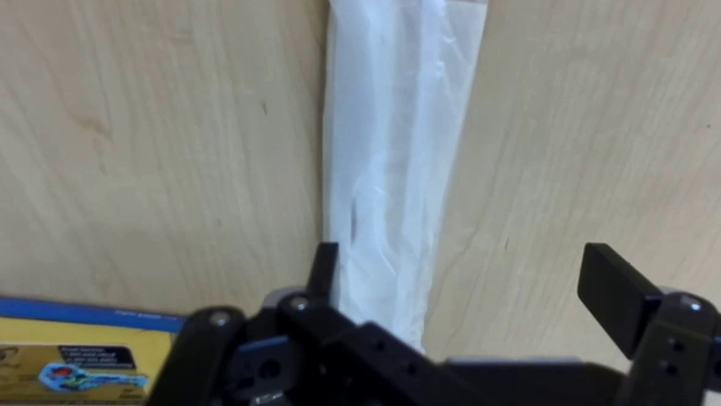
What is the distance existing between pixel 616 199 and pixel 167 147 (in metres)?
0.190

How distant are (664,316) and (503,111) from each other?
9.2cm

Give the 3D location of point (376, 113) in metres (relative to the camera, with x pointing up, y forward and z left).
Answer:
(0.033, 0.162, -0.006)

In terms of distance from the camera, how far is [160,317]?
0.743 feet

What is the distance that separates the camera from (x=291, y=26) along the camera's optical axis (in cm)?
15.2

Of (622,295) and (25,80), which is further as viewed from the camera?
(25,80)

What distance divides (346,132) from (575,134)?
91mm

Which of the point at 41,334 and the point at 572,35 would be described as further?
the point at 41,334

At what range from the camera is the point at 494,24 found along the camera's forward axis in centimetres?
15.2

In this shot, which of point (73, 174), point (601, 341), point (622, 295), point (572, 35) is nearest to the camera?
point (622, 295)

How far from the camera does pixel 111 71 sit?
160 mm

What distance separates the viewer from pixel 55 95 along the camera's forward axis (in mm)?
165

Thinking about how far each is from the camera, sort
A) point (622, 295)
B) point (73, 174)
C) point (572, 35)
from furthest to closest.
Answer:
point (73, 174) → point (572, 35) → point (622, 295)

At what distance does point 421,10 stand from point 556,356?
0.211 meters

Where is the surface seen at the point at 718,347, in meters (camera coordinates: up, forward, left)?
(-0.034, 0.103, -0.085)

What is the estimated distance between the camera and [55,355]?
23.2 cm

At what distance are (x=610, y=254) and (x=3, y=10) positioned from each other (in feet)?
0.696

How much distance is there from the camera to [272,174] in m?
0.184

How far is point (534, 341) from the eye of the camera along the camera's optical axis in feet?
0.816

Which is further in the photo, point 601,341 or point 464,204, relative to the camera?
point 601,341

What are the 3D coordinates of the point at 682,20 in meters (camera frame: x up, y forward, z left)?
(0.063, 0.152, -0.111)

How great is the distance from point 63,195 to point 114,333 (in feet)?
0.254

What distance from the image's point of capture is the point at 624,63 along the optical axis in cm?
16.0
